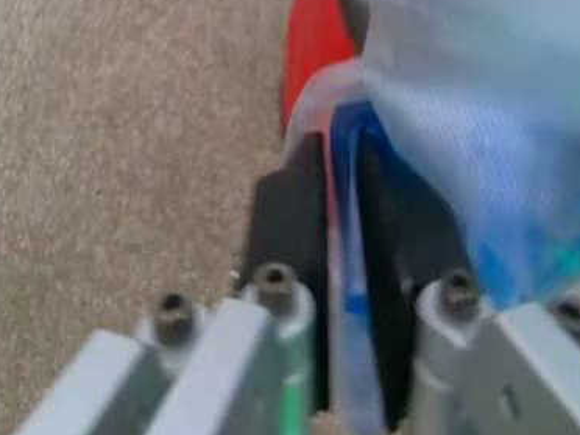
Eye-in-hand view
Find which of pixel column 488, row 343 and pixel column 237, row 190 lies farther from the camera.
Of pixel column 488, row 343 and pixel column 237, row 190, the one with the larger depth is pixel column 237, row 190.

How do pixel column 91, row 147 and pixel column 273, row 226 compare, which is closer to the camera?
Between pixel column 273, row 226 and pixel column 91, row 147, the nearer to the camera turns out to be pixel column 273, row 226.

is pixel column 167, row 144 further away than 72 centimeters from cam
No.

Estimate the distance that separates pixel column 167, row 144 and pixel column 91, row 147.
The estimated distance from pixel column 91, row 147 to pixel column 167, row 144 is 4.6 centimeters.

What is the direct line distance between pixel column 237, row 190 and pixel column 103, row 183?
Taking depth into account, pixel column 237, row 190 and pixel column 103, row 183 are 8.2 centimeters apart.

Using depth, how far is pixel column 273, row 226 from pixel column 488, row 343?
From pixel column 273, row 226 to pixel column 488, row 343 it is 4.6 centimeters.

what depth is pixel column 89, row 36 at
Looking through the camera, pixel column 89, row 36 is about 32.1 centimeters away.

